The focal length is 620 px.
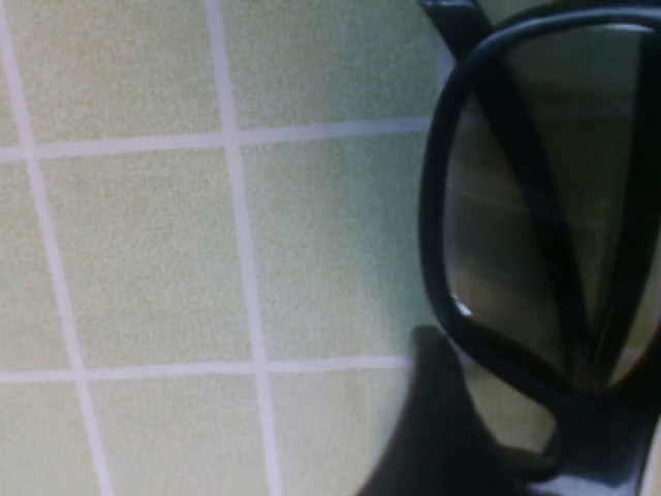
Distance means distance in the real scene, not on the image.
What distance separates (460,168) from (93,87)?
74 mm

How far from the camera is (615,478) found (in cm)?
13.6

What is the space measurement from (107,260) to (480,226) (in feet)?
0.264

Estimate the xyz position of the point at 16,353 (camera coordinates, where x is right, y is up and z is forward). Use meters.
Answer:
(-0.072, -0.021, 0.145)

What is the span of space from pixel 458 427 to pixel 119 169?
8.8cm

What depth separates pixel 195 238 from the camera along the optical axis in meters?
0.136

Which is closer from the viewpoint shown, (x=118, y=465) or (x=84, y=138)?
(x=84, y=138)

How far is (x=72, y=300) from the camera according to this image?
14.2 cm

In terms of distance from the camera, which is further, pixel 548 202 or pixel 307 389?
pixel 307 389

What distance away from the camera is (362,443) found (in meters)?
0.147

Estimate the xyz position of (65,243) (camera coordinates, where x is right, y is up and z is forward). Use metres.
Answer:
(-0.057, 0.004, 0.136)

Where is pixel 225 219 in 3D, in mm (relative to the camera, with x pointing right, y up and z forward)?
(-22, 9, 135)

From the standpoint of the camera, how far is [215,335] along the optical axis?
0.142 meters

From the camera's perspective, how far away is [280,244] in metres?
0.136

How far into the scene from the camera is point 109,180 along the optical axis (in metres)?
0.131

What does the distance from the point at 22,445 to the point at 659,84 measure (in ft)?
0.522

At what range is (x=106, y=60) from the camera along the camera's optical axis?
12.3 centimetres

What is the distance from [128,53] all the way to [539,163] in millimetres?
83

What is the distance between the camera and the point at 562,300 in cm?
12.9

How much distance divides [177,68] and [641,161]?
3.60 inches

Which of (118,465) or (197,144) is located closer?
(197,144)
